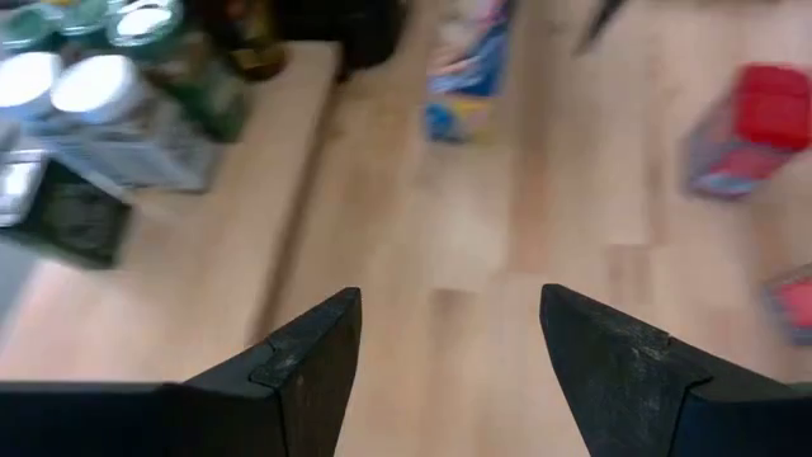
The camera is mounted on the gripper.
Gripper-to-green-lidded jar near <170, 48> alignment offset, please.
Answer: 16.8cm left, then 7.7cm up.
Which side would I find the white-lidded jar near <150, 145> on relative to my fingers, left or right?
Answer: Left.
How far must I push the gripper forward so the fingertips line up with the green-lidded jar near <170, 48>?
Answer: 19.6cm.
In the gripper frame, where vertically is the white-lidded jar near <150, 145> compared with the gripper's line of pointing?
Answer: 1.7cm up.
